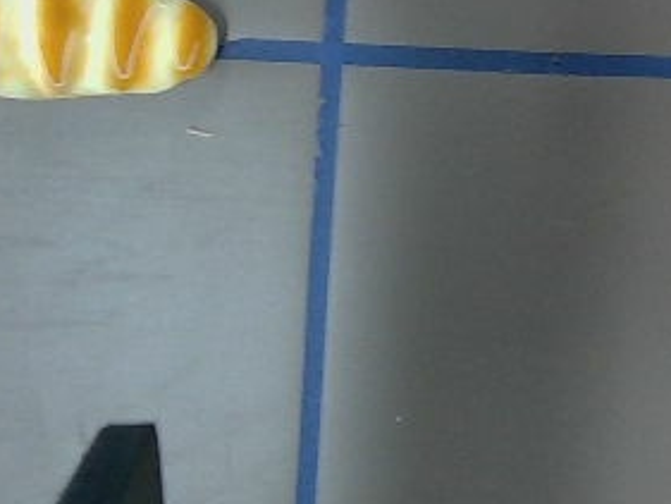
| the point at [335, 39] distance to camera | 471 millimetres |
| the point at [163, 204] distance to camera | 489 millimetres |
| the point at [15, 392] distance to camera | 509 millimetres |
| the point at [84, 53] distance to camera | 448 millimetres |
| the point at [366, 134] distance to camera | 479 millimetres |
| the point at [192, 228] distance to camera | 490 millimetres |
